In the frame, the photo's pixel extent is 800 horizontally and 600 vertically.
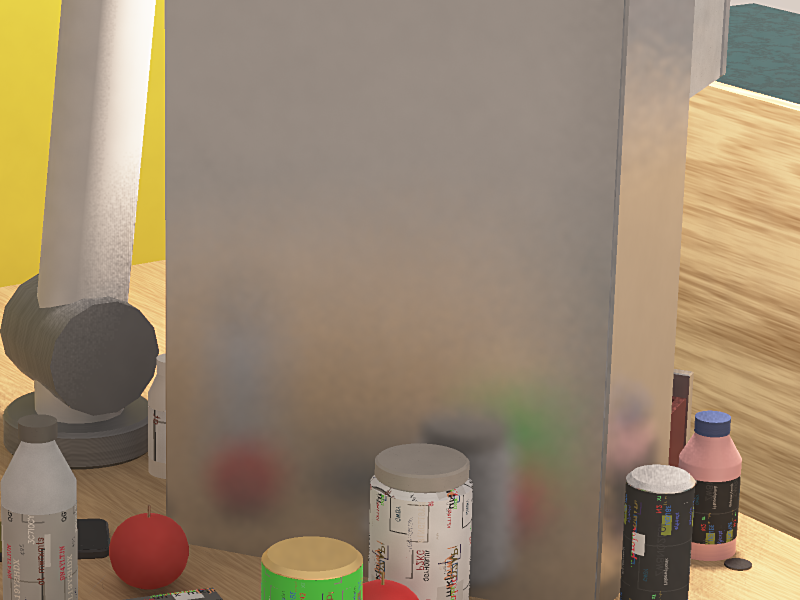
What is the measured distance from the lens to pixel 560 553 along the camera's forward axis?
6.766ft

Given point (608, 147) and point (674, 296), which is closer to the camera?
point (608, 147)

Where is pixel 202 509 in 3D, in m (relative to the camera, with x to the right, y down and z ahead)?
(-0.165, 0.175, 2.180)

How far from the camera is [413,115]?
2.011 meters

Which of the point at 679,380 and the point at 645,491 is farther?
the point at 679,380

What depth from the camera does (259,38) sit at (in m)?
2.044

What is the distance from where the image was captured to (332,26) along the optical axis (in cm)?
201.7

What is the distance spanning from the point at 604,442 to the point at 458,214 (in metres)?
0.210

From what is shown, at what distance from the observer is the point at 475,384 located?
2052 millimetres

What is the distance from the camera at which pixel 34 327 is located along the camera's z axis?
2.349m

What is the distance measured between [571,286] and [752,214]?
0.683 metres

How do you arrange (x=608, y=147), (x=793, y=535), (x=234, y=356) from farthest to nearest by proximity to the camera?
(x=793, y=535) → (x=234, y=356) → (x=608, y=147)

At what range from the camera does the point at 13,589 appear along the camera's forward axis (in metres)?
2.014

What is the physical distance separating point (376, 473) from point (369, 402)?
0.279 ft

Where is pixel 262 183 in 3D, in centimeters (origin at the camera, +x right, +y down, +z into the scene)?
(-11.0, -9.3, 207.7)

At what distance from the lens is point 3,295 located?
2859mm

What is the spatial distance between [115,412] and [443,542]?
1.585 ft
